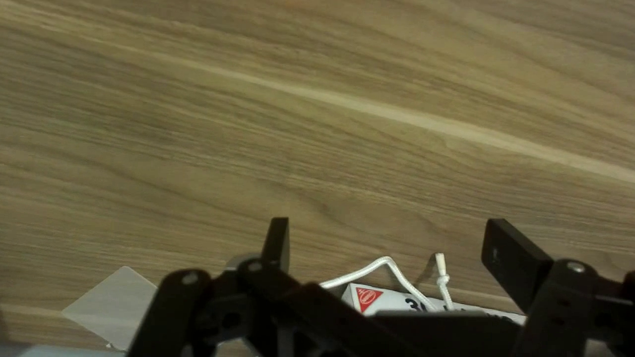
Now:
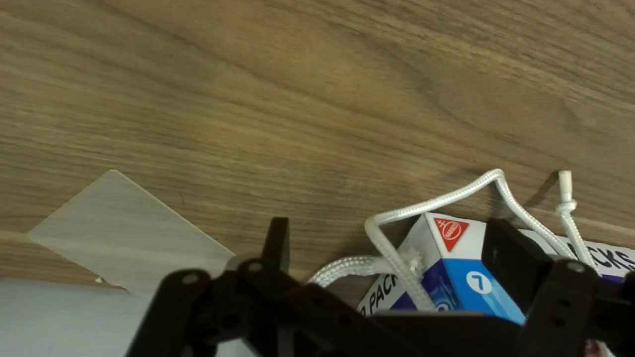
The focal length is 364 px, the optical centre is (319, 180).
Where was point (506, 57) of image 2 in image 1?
[371, 191]
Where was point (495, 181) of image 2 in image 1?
[386, 265]
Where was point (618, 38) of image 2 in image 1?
[439, 179]
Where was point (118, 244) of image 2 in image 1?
[124, 317]
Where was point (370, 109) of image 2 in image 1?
[291, 224]
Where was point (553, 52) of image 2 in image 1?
[401, 188]
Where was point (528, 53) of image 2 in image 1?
[385, 189]
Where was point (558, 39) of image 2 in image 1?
[402, 181]
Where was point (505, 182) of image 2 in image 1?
[394, 265]
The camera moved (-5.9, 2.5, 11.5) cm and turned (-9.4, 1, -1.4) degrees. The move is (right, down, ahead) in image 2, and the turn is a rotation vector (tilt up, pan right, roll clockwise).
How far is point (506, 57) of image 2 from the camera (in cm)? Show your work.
Same point in image 1: (371, 191)
Lens distortion: small
Without the rotation = (371, 191) rotated by (9.4, -1, 1.4) degrees = (365, 132)
Parallax in x = 365 − 506 = -141 px
Pixels from centre = 365 − 319 = 46 px
Depth = (focal length × move right − pixels from centre × move ahead) ÷ parallax = (364 × (-5.9) − 46 × 11.5) ÷ (-141) = (-2147.6 − 529) ÷ (-141) = -2676.6 ÷ (-141) = 19.0 cm
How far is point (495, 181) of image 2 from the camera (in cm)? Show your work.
Same point in image 1: (386, 265)
Lens distortion: small
Without the rotation = (386, 265) rotated by (9.4, -1, 1.4) degrees = (377, 205)
Parallax in x = 377 − 495 = -118 px
Pixels from centre = 377 − 319 = 58 px
Depth = (focal length × move right − pixels from centre × move ahead) ÷ parallax = (364 × (-5.9) − 58 × 11.5) ÷ (-118) = (-2147.6 − 667) ÷ (-118) = -2814.6 ÷ (-118) = 23.9 cm
